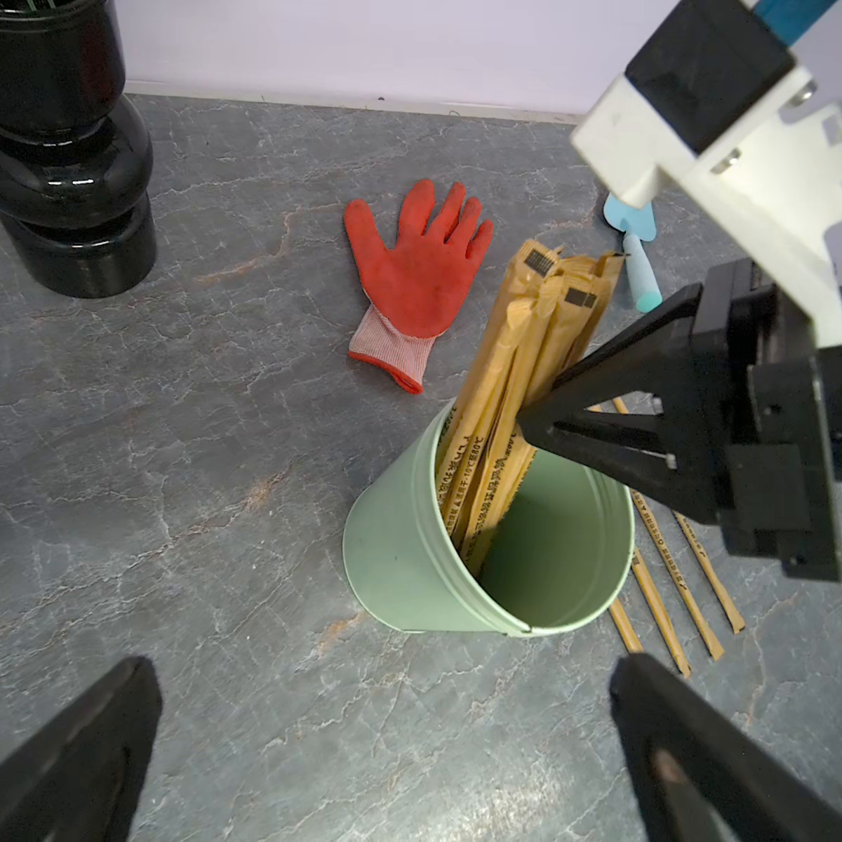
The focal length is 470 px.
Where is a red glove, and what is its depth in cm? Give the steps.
Location: (415, 278)
Edges: (352, 249), (463, 301)
Span in pixels = sqrt((463 - 352)**2 + (301 - 249)**2) = 123 px
Real span ~ 10.8 cm
Distance from the camera = focal length * real span / span in pixels = 470 * 10.8 / 123 = 41.3 cm
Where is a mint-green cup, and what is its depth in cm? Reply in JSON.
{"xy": [396, 553], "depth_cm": 22.9}
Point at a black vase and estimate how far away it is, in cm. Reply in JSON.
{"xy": [45, 132], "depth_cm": 23.9}
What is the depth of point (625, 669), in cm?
9.2
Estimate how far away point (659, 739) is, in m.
0.081
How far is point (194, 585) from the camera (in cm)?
29.4
